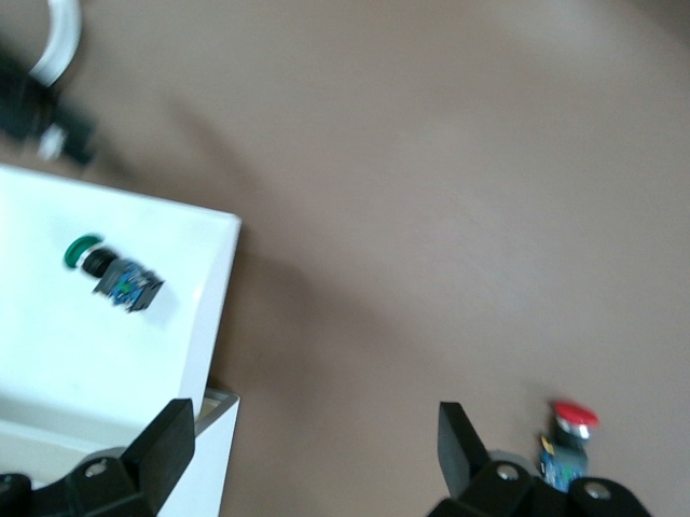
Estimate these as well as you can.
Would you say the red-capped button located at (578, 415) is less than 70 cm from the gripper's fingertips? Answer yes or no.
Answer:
yes
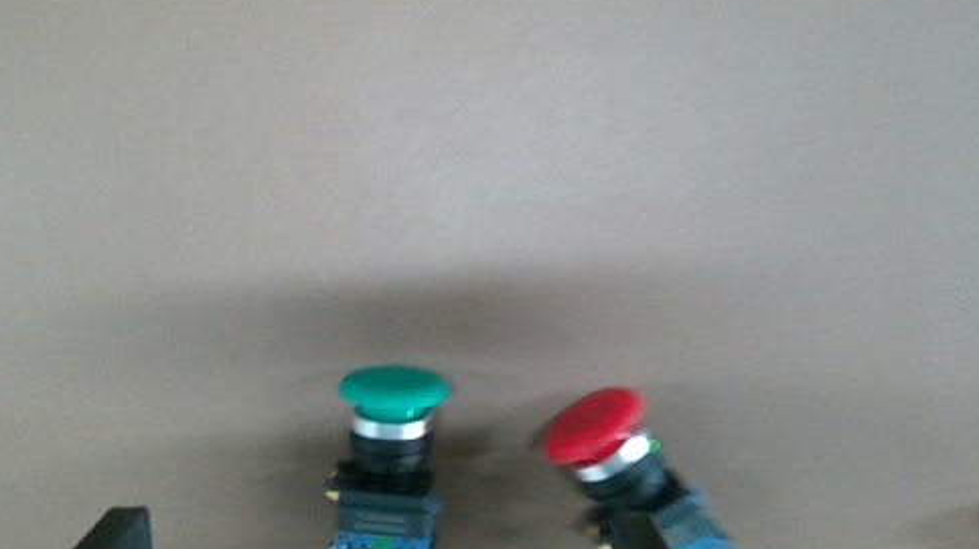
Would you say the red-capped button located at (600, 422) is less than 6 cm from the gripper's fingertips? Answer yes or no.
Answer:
no
